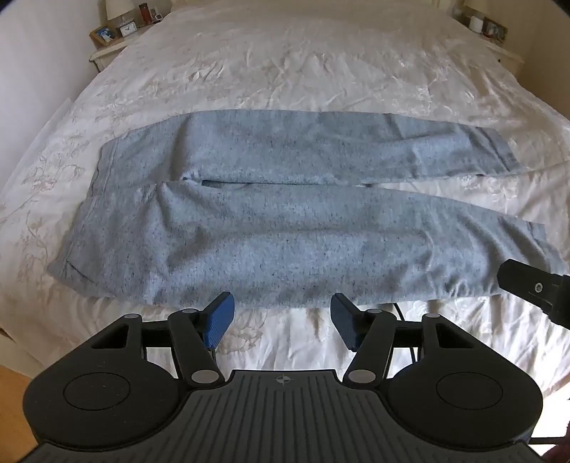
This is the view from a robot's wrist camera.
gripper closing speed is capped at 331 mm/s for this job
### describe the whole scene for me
a bed with a pale, wrinkled cover fills most of the view, and some grey-blue trousers are spread flat across it. black gripper parts show along the bottom and right edges. small bedside tables with lamps are partly visible in the top corners, and a bit of wooden floor shows at the bottom.

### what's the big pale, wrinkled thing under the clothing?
it's a white or cream bed cover.

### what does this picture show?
a pair of grey-blue pants is laid out sideways on a bed with a white cover, with a black gripper in the foreground.

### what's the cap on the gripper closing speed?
331 mm/s

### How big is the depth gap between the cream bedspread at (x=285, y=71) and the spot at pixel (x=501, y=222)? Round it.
About 20 centimeters further away.

